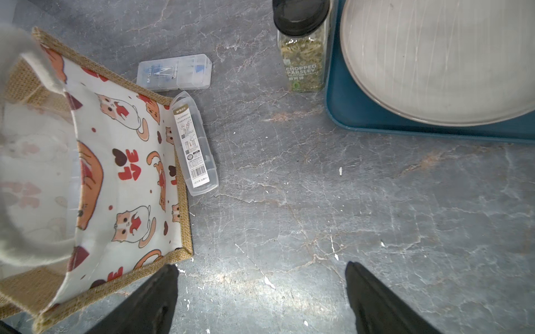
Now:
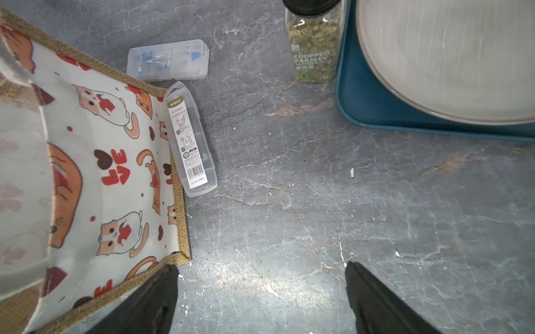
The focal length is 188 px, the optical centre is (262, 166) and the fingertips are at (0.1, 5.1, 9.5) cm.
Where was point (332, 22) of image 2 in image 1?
[316, 41]
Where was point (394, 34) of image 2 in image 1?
[373, 49]
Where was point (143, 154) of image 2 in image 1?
[152, 155]
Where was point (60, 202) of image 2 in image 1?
[86, 190]
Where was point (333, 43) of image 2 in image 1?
[319, 58]
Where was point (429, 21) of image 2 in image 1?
[403, 39]
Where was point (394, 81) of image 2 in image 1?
[374, 89]
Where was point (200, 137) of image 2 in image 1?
[203, 140]
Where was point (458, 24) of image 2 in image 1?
[427, 41]
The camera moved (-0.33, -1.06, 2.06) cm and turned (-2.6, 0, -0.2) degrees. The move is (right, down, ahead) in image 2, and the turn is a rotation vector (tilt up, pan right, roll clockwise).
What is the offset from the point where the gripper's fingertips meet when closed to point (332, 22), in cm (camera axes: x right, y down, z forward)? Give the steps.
Same point in image 1: (316, 41)
Lens distortion: small
Corrected for the turn = (316, 41) rotated by (2.6, 0, 0.2) degrees = (318, 29)
Shift in x = 318 - 332 = -14 px
Pixels from centre = 318 - 262 = 56 px
Depth = (focal length * move right - pixels from centre * move ahead) / shift = (188 * (-0.33) - 56 * 2.06) / (-14) = (-62.04 - 115.36) / (-14) = -177.4 / (-14) = 12.7 cm
Right of the camera ≈ 4.7 cm
Down from the camera ≈ -9.1 cm
From the fingertips = (right, down, depth) - fingertips = (4.7, -9.1, 12.7) - (0.1, 5.1, 9.5) = (4.6, -14.2, 3.2) cm
Is that point where the fingertips would close? no
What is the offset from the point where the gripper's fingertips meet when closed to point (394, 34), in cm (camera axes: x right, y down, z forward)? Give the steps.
Same point in image 1: (373, 49)
Lens distortion: small
Corrected for the turn = (373, 49) rotated by (2.6, 0, 0.2) degrees = (377, 37)
Shift in x = 377 - 394 = -17 px
Pixels from centre = 377 - 262 = 115 px
Depth = (focal length * move right - pixels from centre * move ahead) / shift = (188 * (-0.33) - 115 * 2.06) / (-17) = (-62.04 - 236.9) / (-17) = -298.94 / (-17) = 17.6 cm
Right of the camera ≈ 12.4 cm
Down from the camera ≈ -11.6 cm
From the fingertips = (right, down, depth) - fingertips = (12.4, -11.6, 17.6) - (0.1, 5.1, 9.5) = (12.3, -16.7, 8.1) cm
Is that point where the fingertips would close? no
